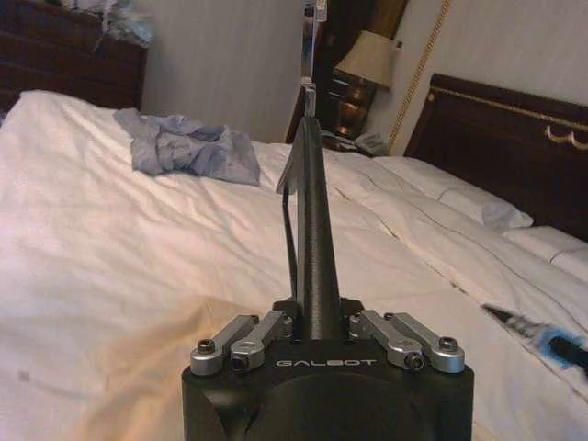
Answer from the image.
pixel 162,81 z distance from camera:
3.2 m
camera range to pixel 464,14:
2.2 m
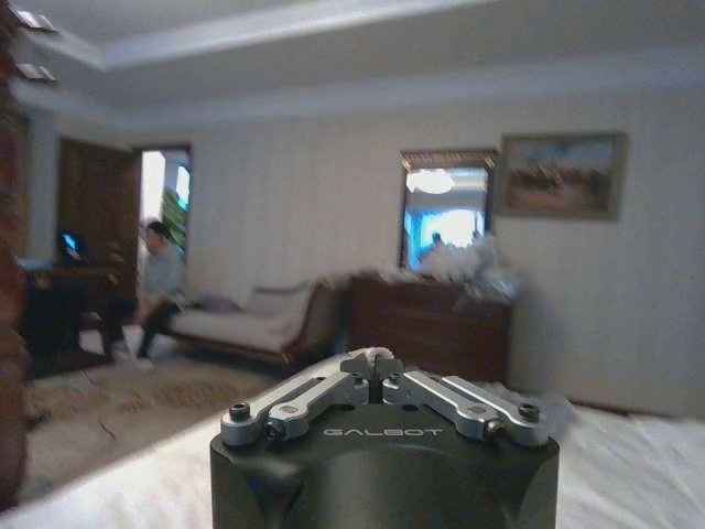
pixel 262,336 z distance from camera:
3.3 m
camera range to pixel 172,58:
3.4 m
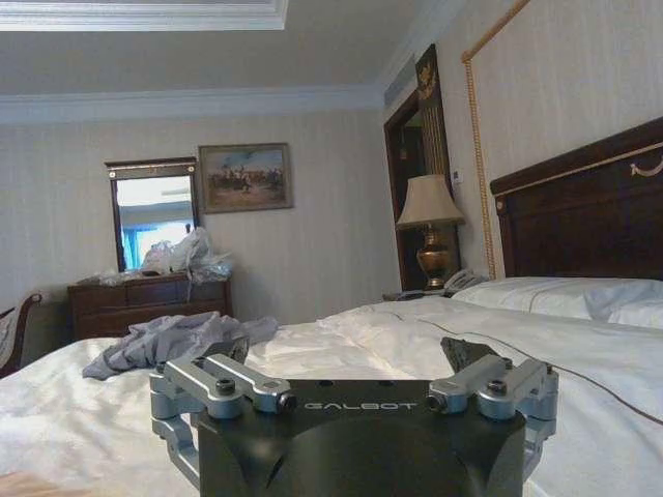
pixel 578,75 z distance from camera:
1.6 m
camera range to pixel 205,265:
3.1 m
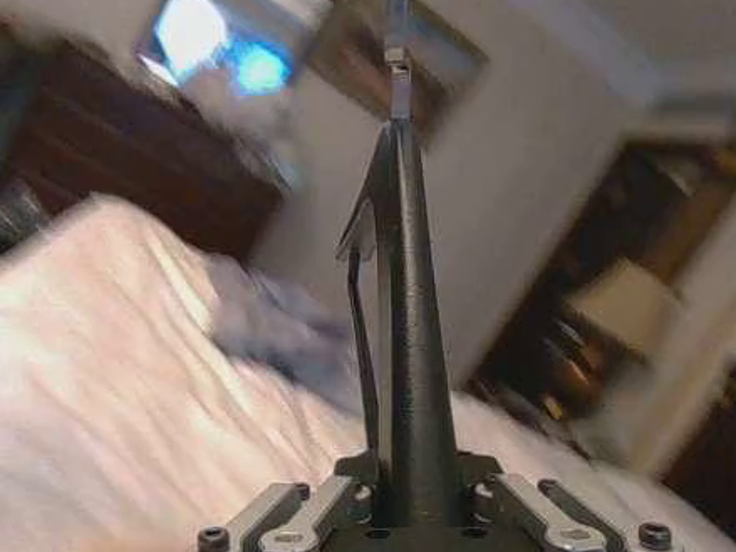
pixel 555,205 z distance from camera:
4.0 m
camera range to pixel 287,338:
1.2 m
